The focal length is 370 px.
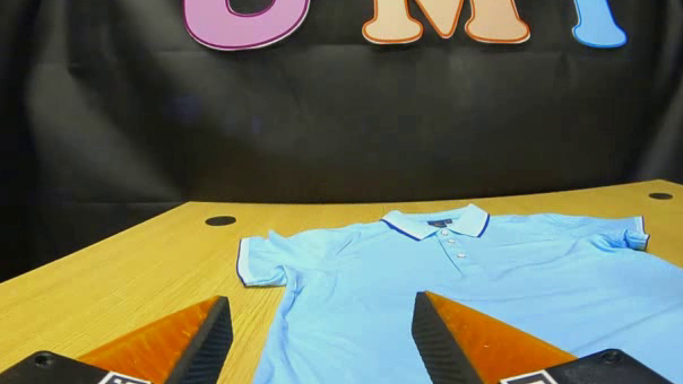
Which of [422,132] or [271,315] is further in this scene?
[422,132]

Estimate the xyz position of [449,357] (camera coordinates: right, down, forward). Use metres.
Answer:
(0.035, 0.062, 0.103)

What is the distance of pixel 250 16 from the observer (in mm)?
597

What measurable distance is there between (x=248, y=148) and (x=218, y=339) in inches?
23.44

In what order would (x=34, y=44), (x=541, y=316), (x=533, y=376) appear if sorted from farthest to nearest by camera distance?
(x=34, y=44) > (x=541, y=316) > (x=533, y=376)

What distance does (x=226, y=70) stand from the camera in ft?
2.077

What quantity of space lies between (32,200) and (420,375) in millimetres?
884

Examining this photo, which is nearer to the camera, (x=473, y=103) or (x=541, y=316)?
(x=541, y=316)

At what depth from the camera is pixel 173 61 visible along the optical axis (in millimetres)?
625

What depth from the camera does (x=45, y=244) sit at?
659mm

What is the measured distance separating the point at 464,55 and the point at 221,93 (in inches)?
18.61

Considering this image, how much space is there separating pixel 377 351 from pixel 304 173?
49.5cm

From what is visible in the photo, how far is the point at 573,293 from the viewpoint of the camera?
0.885 ft

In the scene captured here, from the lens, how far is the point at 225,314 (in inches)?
5.36

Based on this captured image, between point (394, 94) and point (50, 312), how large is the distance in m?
0.636

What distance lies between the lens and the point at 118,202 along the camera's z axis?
0.676 metres

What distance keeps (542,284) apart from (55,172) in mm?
906

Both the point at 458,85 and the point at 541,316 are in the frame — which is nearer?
the point at 541,316

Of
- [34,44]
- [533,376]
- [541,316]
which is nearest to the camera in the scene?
[533,376]

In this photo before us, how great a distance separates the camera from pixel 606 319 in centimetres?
21.8

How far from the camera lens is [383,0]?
577 mm

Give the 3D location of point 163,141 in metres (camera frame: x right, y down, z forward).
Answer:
(-0.367, -0.110, 0.675)

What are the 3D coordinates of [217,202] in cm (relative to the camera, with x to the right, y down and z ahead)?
(-25.7, 3.0, 72.4)
